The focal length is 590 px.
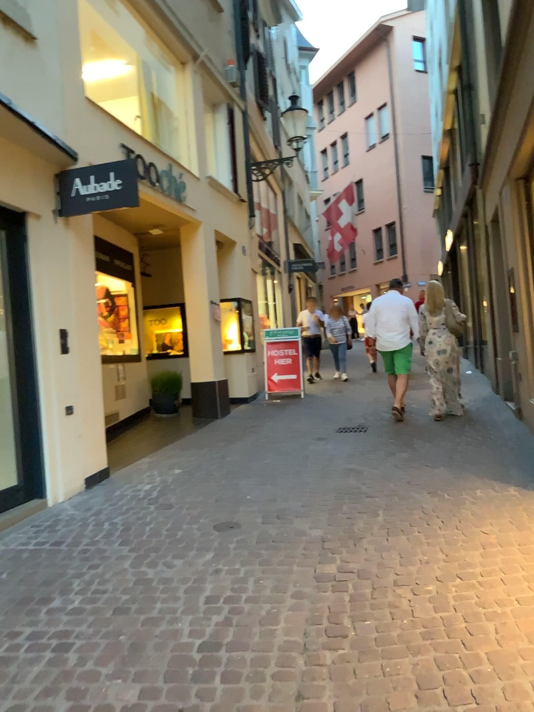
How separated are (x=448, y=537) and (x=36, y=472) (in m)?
3.05

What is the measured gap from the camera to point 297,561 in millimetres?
3277

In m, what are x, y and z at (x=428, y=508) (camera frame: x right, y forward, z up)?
(1.06, 3.87, -1.05)

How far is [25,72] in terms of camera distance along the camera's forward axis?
14.6ft

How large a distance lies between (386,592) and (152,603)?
1.13 meters

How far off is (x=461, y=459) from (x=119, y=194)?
140 inches

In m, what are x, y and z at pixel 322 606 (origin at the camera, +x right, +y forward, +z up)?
(0.26, 2.77, -1.20)

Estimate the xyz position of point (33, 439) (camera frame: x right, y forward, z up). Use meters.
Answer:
(-1.79, 4.57, -0.70)

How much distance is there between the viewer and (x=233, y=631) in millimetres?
2604

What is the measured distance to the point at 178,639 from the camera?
2553 mm

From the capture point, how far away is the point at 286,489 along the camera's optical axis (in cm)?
459

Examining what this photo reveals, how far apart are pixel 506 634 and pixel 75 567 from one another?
2.27 meters

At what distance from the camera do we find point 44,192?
4906 mm

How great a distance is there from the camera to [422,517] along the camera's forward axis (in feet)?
12.2

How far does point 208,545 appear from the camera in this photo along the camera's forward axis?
3.59 m

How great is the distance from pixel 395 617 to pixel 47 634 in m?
1.54

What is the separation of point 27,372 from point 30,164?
1.64 meters

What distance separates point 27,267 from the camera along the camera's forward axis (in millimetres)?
4668
